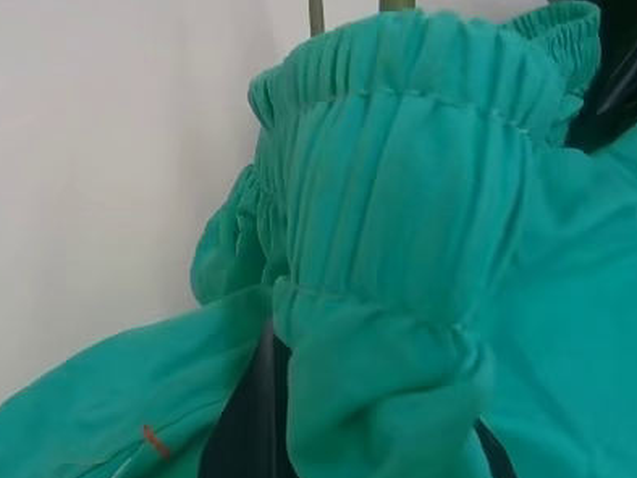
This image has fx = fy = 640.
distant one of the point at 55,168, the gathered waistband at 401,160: the point at 55,168
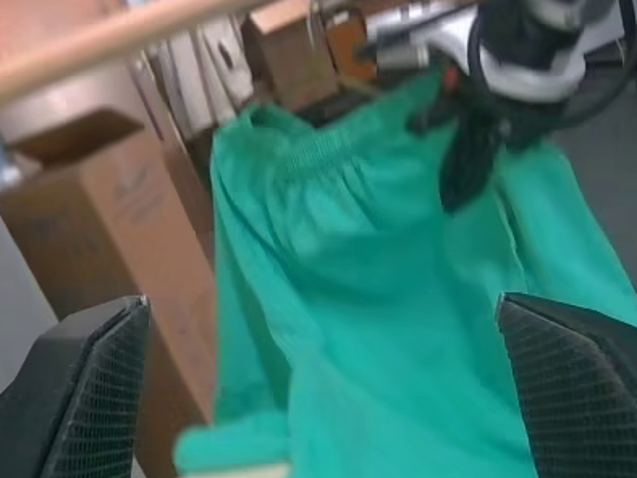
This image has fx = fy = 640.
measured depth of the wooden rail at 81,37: 42.9cm
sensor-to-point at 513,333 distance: 10.4cm
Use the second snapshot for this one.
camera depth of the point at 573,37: 35.6cm
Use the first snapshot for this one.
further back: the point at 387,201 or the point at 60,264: the point at 60,264
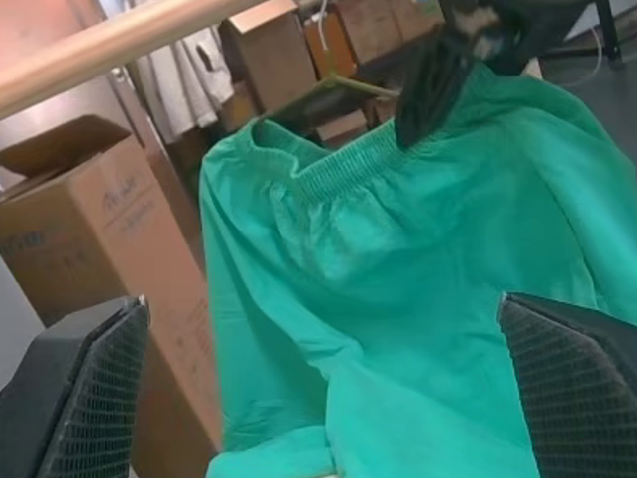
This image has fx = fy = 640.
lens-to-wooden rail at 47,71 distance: 36.3cm
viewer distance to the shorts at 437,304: 44.4cm
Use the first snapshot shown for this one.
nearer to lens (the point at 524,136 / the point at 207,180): the point at 524,136
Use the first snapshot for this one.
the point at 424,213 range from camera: 6.3cm
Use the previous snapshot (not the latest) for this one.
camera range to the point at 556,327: 8.8cm
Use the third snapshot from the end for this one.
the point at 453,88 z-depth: 6.7cm
